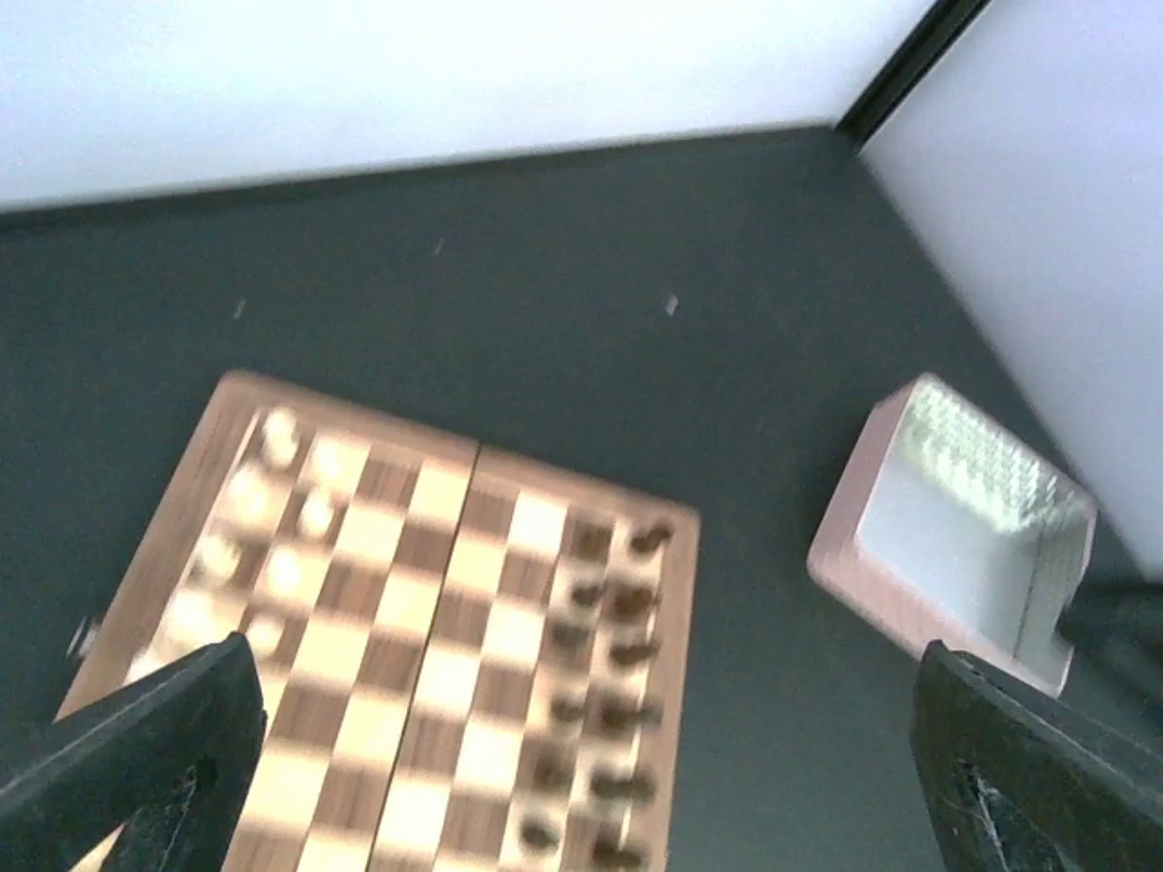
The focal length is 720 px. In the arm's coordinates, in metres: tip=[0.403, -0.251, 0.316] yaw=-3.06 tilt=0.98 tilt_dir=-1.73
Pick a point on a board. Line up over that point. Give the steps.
Board: at (462, 613)
Going straight down, the gripper lands at: (387, 778)
Gap right in the image: about 0.028 m
Gap up in the image: about 0.079 m
Image right, in the arm's axes = (cos(yaw), sin(yaw)) = (cos(-3.06), sin(-3.06)) = (-0.997, -0.082)
Image up, in the arm's axes = (-sin(yaw), cos(yaw)) = (0.082, -0.997)
Move = gap right * image right + gap up * image up = 0.028 * (-0.997, -0.082) + 0.079 * (0.082, -0.997) = (-0.021, -0.081) m
Goal = tip + move = (0.403, -0.251) + (-0.021, -0.081) = (0.382, -0.332) m
Length of the move = sqrt((-0.021)^2 + (-0.081)^2) = 0.084 m
Lined up before moving (within 0.02 m)? 0.084 >= 0.02, so no
